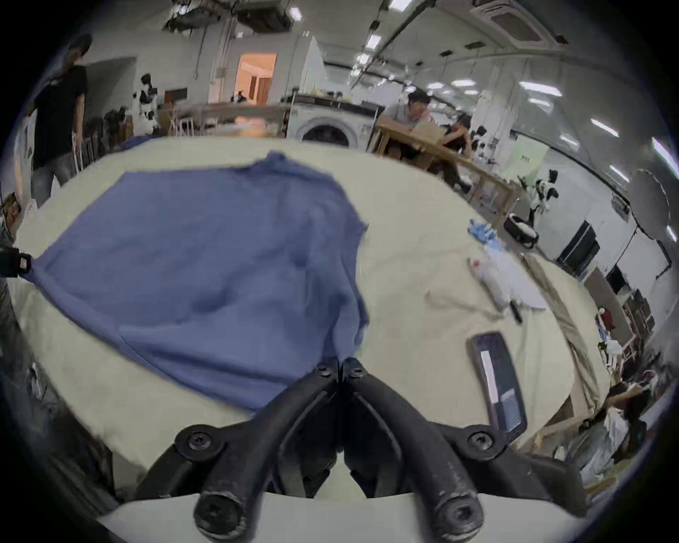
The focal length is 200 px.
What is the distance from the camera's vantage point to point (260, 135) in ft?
4.732

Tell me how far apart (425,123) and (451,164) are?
2.355ft

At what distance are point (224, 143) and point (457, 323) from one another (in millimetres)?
965

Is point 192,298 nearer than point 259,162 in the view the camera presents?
Yes

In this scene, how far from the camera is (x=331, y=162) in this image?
2.059 ft

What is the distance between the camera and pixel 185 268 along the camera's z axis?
0.621ft

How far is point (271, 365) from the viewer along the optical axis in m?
0.138

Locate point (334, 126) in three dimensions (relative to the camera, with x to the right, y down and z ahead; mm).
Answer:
(-37, -1013, 1164)

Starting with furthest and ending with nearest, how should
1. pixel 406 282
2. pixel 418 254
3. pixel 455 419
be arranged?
pixel 418 254 → pixel 406 282 → pixel 455 419

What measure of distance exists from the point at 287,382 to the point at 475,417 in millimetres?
207

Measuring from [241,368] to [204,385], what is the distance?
0.043 metres

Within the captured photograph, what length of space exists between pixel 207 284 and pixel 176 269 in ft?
0.172

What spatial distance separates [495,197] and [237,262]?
4963mm

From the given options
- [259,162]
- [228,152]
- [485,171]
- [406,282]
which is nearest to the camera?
[406,282]

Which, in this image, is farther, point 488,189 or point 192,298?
point 488,189

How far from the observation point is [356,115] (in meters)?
1.098

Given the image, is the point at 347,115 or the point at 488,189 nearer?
the point at 347,115

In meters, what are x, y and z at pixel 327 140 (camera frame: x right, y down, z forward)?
(-0.085, -0.955, 1.260)

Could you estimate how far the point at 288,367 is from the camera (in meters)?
0.141

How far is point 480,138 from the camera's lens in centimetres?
270.9

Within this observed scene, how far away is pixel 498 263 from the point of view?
15.67 inches

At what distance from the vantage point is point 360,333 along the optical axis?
0.201 meters

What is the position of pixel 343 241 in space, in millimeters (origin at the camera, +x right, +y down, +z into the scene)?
(6, -42, 283)
